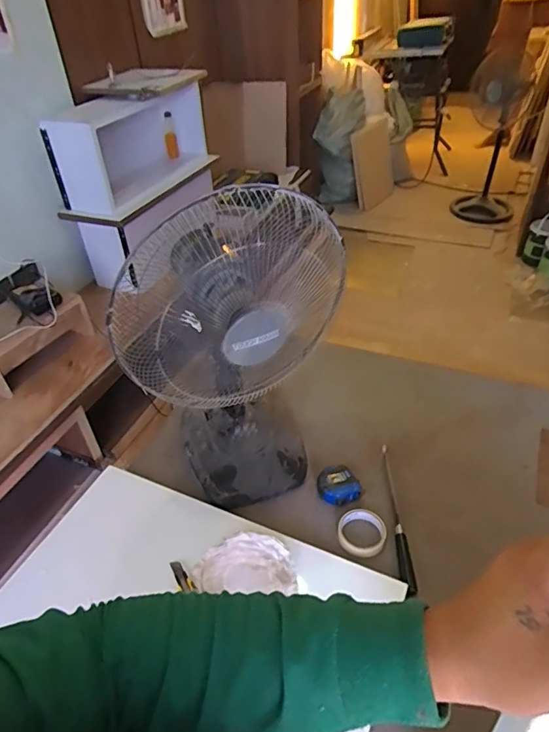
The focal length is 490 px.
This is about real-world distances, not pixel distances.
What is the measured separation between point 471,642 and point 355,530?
681 millimetres

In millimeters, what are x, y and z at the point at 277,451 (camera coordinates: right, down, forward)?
(7, 181, 1029)

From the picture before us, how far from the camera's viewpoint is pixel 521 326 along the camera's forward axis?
7.337ft

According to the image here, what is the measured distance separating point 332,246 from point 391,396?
19.80 inches

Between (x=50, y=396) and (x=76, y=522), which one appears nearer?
(x=76, y=522)

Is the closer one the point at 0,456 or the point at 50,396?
the point at 0,456

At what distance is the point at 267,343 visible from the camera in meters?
0.774

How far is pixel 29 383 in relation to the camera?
5.218ft

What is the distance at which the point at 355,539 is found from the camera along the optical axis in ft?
2.977

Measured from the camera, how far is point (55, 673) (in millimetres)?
283

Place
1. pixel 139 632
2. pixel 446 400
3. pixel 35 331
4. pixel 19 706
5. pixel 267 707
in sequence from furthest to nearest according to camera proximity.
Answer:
pixel 35 331, pixel 446 400, pixel 139 632, pixel 267 707, pixel 19 706

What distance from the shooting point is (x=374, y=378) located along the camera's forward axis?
120.7cm

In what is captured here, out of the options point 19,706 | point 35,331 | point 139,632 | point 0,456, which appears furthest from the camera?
point 35,331

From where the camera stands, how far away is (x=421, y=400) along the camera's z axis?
1.171 m

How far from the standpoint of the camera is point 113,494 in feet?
3.261

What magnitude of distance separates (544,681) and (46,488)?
6.045 ft

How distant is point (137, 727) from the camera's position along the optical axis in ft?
1.003

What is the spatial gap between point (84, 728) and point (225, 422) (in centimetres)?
79.7

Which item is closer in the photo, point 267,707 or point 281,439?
point 267,707

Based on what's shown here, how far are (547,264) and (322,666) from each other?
2.691 meters

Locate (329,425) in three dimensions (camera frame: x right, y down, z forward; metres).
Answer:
(0.123, 0.133, 1.095)

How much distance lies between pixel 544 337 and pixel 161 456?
179.3 cm

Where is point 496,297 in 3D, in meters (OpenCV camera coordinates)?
(1.073, -0.332, 2.401)
